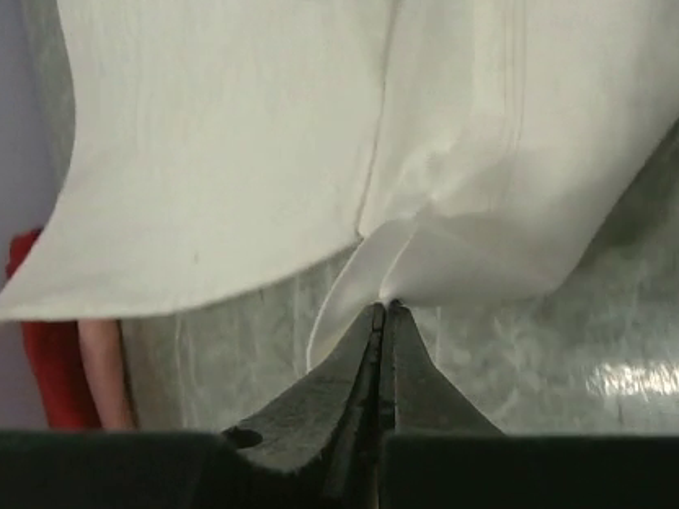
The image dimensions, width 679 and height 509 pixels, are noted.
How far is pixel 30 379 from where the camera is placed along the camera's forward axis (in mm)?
797

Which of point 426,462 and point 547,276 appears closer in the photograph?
point 426,462

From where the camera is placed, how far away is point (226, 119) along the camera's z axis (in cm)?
36.4

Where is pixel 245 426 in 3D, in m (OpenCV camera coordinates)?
(-0.012, 0.022, 0.084)

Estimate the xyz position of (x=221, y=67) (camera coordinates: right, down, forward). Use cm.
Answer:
(-6.4, -10.3, 35.8)

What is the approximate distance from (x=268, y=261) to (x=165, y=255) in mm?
144

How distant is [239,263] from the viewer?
0.375 m

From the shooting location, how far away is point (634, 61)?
136mm

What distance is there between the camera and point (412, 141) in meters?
0.219

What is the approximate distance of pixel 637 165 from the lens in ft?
0.489

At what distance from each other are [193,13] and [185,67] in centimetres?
3.5

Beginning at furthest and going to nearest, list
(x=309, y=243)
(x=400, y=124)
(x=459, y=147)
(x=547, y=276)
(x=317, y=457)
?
(x=309, y=243) > (x=400, y=124) > (x=459, y=147) > (x=547, y=276) > (x=317, y=457)

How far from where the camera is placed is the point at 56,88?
2.403ft

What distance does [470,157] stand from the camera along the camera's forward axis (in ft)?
0.613

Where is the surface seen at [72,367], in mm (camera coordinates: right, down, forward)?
(-250, 107, 635)

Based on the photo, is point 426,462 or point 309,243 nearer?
point 426,462

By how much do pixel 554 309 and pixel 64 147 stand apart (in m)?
0.674

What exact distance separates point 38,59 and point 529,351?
30.19 inches

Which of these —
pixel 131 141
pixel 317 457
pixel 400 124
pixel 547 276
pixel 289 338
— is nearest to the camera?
pixel 317 457

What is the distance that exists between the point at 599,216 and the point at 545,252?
16 mm

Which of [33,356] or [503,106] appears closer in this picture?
[503,106]

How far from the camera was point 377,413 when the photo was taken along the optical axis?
93mm

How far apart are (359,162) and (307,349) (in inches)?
3.95
